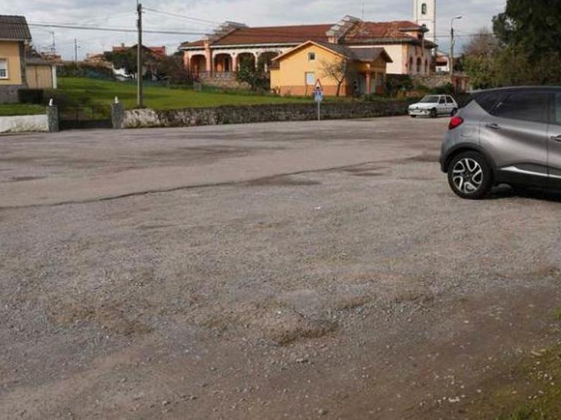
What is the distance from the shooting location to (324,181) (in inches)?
518

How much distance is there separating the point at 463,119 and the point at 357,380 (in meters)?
6.80

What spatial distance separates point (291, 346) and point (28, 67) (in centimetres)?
5837

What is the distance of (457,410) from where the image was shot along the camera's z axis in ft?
12.5

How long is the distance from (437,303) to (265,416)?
2167 mm

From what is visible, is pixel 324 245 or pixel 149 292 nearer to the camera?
pixel 149 292

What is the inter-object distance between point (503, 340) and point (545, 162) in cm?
521

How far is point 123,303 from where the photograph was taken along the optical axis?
5.85m

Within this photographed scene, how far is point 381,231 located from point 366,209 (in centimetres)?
154

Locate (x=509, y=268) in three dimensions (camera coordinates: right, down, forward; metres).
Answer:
(2.01, 0.52, 6.53)

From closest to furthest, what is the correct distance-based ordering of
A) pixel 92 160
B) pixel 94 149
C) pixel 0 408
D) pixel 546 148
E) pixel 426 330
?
pixel 0 408
pixel 426 330
pixel 546 148
pixel 92 160
pixel 94 149

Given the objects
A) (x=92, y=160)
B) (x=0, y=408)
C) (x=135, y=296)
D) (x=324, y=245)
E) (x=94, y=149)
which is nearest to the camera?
(x=0, y=408)

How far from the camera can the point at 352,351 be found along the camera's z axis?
472 cm

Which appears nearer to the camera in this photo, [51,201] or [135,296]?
[135,296]

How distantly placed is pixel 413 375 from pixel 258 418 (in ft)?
3.19

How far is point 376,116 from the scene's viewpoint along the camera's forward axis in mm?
51594

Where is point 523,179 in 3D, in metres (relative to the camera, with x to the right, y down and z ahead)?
(3.17, -0.40, 9.69)

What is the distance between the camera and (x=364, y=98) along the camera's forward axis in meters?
57.8

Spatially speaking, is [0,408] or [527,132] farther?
[527,132]

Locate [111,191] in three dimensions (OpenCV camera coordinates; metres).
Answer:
(-2.68, -0.30, 12.58)

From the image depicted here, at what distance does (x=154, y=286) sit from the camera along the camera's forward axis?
20.7 feet

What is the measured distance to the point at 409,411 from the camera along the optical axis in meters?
3.83

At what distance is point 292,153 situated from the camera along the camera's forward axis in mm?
19615
